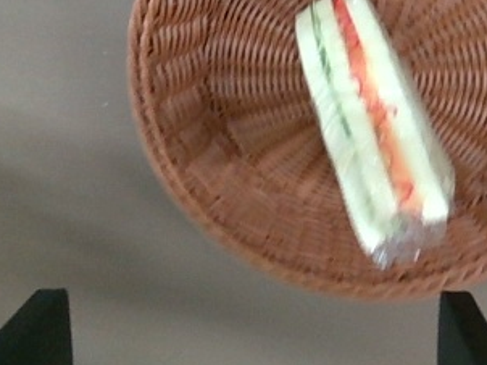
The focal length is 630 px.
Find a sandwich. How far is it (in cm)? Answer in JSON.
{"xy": [373, 128], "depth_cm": 33.4}
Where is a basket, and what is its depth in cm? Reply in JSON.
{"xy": [207, 125], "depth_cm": 42.2}
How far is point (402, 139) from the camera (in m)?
0.326
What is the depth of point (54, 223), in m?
0.485
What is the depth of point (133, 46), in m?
0.373
